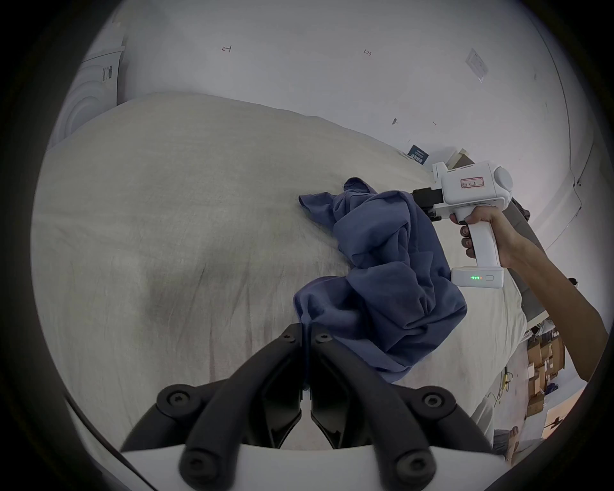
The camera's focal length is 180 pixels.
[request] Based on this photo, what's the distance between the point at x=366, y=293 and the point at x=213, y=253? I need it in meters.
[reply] 0.158 m.
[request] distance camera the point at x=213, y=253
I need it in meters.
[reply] 0.175 m.
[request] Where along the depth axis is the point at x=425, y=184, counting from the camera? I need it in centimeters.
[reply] 68.5 cm.
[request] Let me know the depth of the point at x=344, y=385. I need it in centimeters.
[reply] 5.6 cm.
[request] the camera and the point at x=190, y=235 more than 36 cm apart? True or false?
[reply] False.
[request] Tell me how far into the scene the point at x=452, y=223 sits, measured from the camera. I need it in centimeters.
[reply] 54.1 cm.
